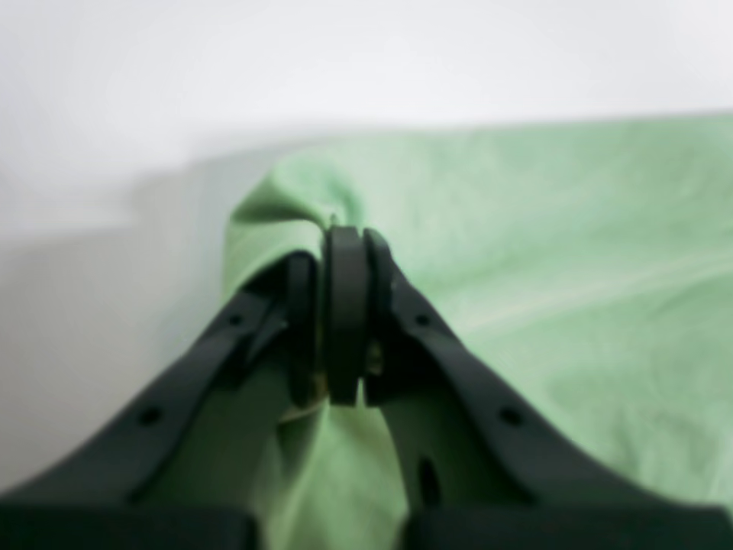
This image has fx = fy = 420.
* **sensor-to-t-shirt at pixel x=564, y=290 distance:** 0.16 metres
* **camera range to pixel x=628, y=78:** 0.18 metres
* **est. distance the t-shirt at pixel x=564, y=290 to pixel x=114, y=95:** 0.17 metres
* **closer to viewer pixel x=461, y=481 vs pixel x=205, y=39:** pixel x=461, y=481
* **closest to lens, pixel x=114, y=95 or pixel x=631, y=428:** pixel x=114, y=95
